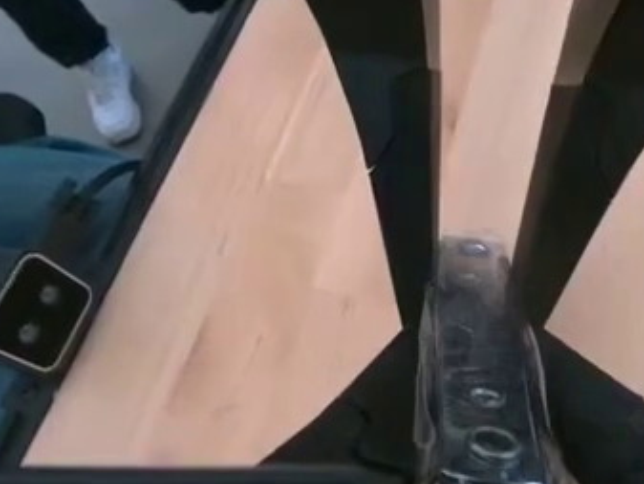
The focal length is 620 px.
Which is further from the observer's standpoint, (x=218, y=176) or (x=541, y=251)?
(x=218, y=176)

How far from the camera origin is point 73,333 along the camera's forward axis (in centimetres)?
30.5

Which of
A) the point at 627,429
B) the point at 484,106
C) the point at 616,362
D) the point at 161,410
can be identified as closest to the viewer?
the point at 627,429

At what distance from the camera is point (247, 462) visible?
26.2 centimetres

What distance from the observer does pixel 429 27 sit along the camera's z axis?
0.095 m

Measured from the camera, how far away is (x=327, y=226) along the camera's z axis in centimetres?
30.4

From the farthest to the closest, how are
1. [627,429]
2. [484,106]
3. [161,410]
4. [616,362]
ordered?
1. [484,106]
2. [161,410]
3. [616,362]
4. [627,429]

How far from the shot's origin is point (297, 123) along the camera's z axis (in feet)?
1.114

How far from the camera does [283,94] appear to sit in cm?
35.2

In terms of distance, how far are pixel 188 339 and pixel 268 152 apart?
10.5cm

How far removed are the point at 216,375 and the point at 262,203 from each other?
88mm

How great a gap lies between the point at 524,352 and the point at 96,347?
26.3 centimetres

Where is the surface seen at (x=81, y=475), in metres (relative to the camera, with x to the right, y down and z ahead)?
(-0.013, 0.013, 0.038)

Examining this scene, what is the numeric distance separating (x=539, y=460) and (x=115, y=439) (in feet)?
0.824

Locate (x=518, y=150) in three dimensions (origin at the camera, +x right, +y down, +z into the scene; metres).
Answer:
(0.096, -0.045, 0.291)

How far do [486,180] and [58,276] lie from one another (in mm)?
198

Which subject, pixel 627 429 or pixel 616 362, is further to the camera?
pixel 616 362

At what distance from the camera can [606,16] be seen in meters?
0.086

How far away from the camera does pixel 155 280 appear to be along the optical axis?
319 millimetres

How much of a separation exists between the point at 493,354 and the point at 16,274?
0.242 meters

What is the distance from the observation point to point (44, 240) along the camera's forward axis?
0.967ft

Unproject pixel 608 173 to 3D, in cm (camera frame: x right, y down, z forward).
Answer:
(4.7, -1.1, 9.6)

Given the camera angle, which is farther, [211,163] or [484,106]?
[211,163]
